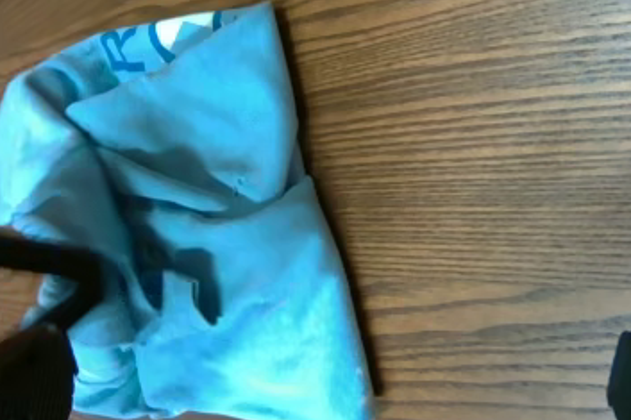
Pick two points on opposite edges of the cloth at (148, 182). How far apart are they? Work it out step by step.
Real span: about 21.0 cm
Endpoints: (107, 32), (211, 411)
Span in pixels = sqrt((211 - 107)^2 + (411 - 32)^2) = 393 px
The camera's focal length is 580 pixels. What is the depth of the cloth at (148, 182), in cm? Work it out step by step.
Depth = focal length * real span / span in pixels = 580 * 21.0 / 393 = 31.0 cm
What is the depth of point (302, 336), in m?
0.263
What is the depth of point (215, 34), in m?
0.267
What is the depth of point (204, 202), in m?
0.271
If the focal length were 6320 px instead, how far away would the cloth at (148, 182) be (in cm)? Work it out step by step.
Depth = focal length * real span / span in pixels = 6320 * 21.0 / 393 = 337.7 cm
